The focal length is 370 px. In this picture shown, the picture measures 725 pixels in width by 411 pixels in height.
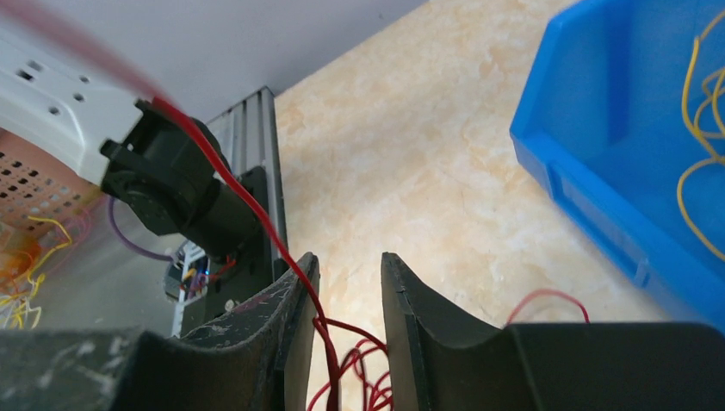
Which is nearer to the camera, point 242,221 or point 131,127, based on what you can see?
point 131,127

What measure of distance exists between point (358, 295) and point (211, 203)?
15.8cm

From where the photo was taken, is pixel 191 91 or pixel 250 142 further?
pixel 191 91

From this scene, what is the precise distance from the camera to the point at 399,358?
0.097m

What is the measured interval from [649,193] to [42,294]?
2.338ft

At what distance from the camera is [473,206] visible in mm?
287

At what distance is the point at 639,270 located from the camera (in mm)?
172

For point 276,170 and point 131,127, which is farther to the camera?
point 276,170

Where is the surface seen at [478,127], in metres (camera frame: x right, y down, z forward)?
(0.103, -0.069, 0.333)

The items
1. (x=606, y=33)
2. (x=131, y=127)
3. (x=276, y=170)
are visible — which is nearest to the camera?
(x=606, y=33)

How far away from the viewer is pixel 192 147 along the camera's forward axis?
1.006 feet

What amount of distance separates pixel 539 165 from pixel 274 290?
185 mm

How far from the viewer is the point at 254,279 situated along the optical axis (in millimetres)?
339

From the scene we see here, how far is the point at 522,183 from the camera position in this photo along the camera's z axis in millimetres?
278

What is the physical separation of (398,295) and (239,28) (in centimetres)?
56.2

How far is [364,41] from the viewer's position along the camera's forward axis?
541 mm

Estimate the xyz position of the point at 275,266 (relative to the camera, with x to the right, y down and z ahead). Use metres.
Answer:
(-0.080, 0.056, 0.340)

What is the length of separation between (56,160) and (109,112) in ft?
1.383

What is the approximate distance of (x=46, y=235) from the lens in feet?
2.082

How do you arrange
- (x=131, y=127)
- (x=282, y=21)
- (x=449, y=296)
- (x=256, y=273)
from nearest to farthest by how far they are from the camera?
(x=449, y=296)
(x=131, y=127)
(x=256, y=273)
(x=282, y=21)

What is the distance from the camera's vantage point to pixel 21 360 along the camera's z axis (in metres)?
0.031

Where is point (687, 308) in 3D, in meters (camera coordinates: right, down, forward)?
(0.132, 0.042, 0.149)

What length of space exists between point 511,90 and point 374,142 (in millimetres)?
139
